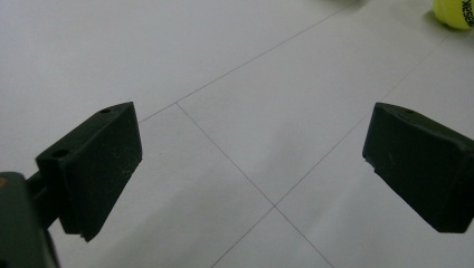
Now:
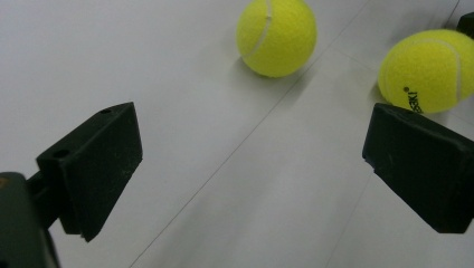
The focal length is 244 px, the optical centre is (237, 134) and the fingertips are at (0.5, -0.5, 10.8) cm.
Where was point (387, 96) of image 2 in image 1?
[443, 18]
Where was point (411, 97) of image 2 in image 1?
[465, 2]
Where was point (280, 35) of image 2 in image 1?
out of view
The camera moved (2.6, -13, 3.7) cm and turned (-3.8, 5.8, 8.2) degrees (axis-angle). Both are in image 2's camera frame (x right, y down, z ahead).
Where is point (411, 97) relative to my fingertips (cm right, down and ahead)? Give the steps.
Match in image 1: (465, 2)
Lens distortion: small
Without the rotation = (465, 2) rotated by (3.8, -5.8, -8.2) degrees = (410, -37)
Parallax in y = -37 − 97 = -134 px
Pixels from centre = -37 − 134 = -171 px
Depth = (focal length × move down − pixels from centre × move ahead) / parallax = (244 × (-13) − (-171) × 3.7) / (-134) = (-3172 − (-632.7)) / (-134) = -2539.3 / (-134) = 19.0 cm
Right of the camera ≈ 13.8 cm
Down from the camera ≈ -2.9 cm
Offset = (right, down, depth) − fingertips = (13.8, -2.9, 19.0) − (0.5, -0.5, 10.8) = (13.3, -2.4, 8.2) cm
If I closed now, would that point be between the fingertips? no
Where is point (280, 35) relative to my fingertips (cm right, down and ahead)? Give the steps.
Match in image 1: out of view, so can't triangulate
Estimated depth ≈ 17.4 cm
Right of the camera = (x − centre x) × depth / focal length = (280 − 237) × 17.4 / 244 = 3.1 cm
Down from the camera = (y − centre y) × depth / focal length = (35 − 134) × 17.4 / 244 = -7.1 cm
Offset = (right, down, depth) − fingertips = (3.1, -7.1, 17.4) − (0.5, -0.5, 10.8) = (2.6, -6.6, 6.6) cm
If I closed now, would that point be between the fingertips? no
